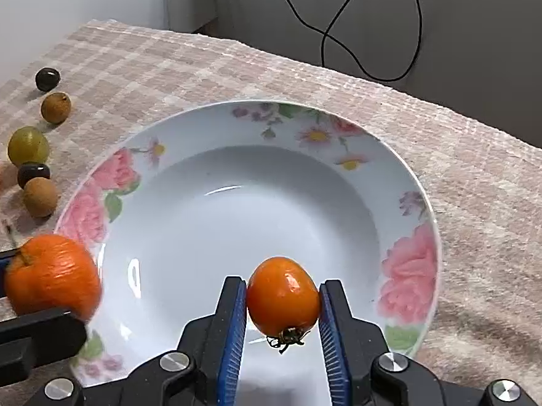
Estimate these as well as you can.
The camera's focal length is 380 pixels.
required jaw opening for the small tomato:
0.022 metres
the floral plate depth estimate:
0.166 metres
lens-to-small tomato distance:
0.107 metres
